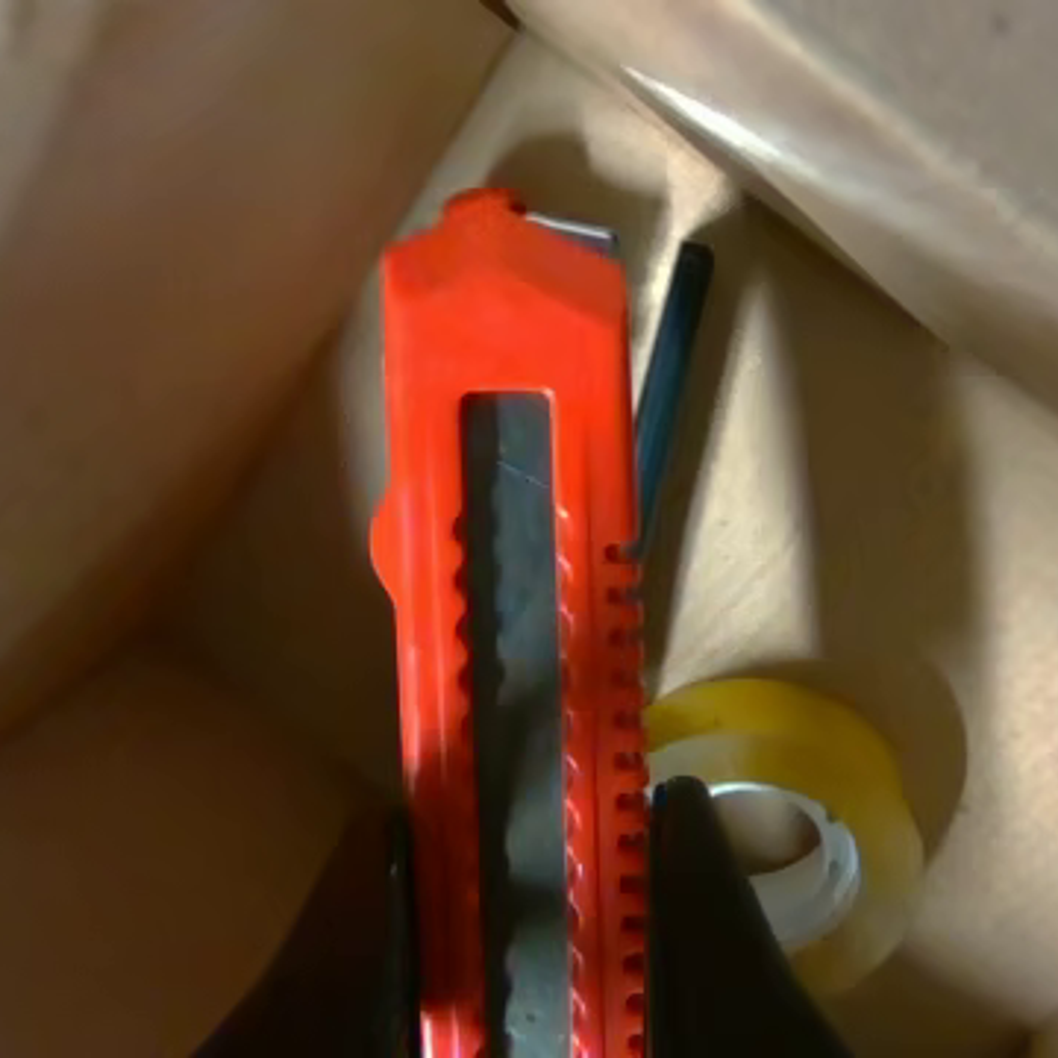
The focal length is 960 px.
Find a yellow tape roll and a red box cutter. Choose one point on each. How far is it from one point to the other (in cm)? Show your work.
Yellow tape roll: pixel (745, 733), depth ≈ 15.4 cm
Red box cutter: pixel (504, 298), depth ≈ 6.8 cm
Offset across the image ≈ 6.2 cm
Depth offset = 15.4 − 6.8 = 8.6 cm
Straight-line distance = √(offset across the image² + depth offset²) = √(6.2² + 8.6²) = 10.6 cm
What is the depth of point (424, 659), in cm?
7.2
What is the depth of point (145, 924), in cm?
13.9
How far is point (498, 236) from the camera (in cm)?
6.9
